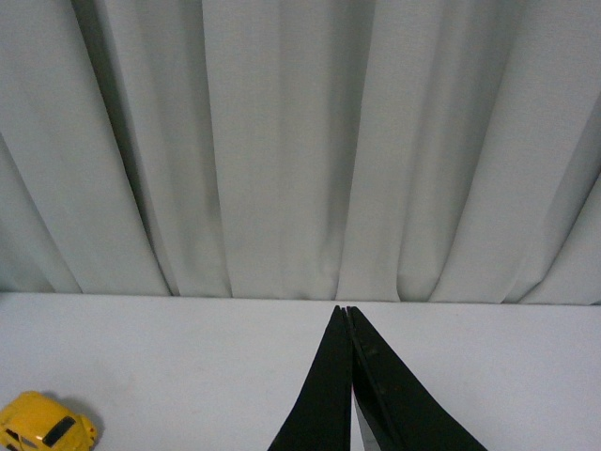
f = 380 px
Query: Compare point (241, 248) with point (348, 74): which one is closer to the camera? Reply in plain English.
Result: I'd say point (348, 74).
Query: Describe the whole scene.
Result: A plain white tabletop stands in front of pale grey curtains that hang in folds. A yellow toy car is partly visible in the lower left corner, and a dark, pointed gripper reaches in from the bottom edge.
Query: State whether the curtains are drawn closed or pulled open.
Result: Drawn closed.
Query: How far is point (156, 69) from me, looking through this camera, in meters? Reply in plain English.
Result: Around 0.330 m.
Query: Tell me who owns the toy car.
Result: I can't tell from the photo who owns the toy car.
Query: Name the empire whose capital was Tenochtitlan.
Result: Tenochtitlan was the capital of the Aztec Empire.
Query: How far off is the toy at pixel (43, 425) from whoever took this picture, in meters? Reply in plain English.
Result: I'd estimate 0.325 m.
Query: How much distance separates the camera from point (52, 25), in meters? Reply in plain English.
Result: About 0.308 m from the camera.
